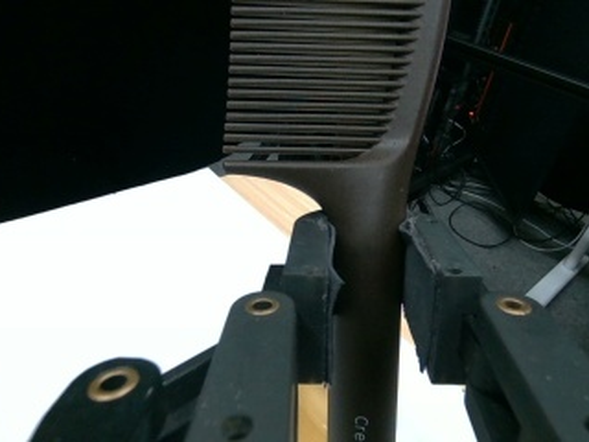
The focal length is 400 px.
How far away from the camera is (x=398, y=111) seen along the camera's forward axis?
92mm

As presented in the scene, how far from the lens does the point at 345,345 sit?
0.101 metres

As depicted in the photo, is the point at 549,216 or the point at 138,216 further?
the point at 549,216

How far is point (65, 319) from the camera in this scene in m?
0.342

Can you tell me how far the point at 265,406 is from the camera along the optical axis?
0.164ft

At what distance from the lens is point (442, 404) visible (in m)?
0.302

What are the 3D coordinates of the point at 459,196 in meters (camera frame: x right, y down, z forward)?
(0.765, -0.115, 1.788)

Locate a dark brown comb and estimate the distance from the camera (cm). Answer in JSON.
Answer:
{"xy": [348, 111], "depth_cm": 9.4}

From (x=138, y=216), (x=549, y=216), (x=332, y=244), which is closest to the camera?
(x=332, y=244)

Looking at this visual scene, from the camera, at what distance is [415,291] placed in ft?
0.282

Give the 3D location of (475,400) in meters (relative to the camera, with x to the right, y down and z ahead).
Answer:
(0.032, 0.032, 0.068)

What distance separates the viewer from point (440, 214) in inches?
65.74

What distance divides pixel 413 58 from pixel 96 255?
0.387 meters

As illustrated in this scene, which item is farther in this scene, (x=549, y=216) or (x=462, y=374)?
(x=549, y=216)

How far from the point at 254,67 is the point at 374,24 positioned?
0.096ft

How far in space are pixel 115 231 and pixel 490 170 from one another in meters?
1.662

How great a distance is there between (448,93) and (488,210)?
55.0 centimetres

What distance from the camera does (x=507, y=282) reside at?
4.483ft
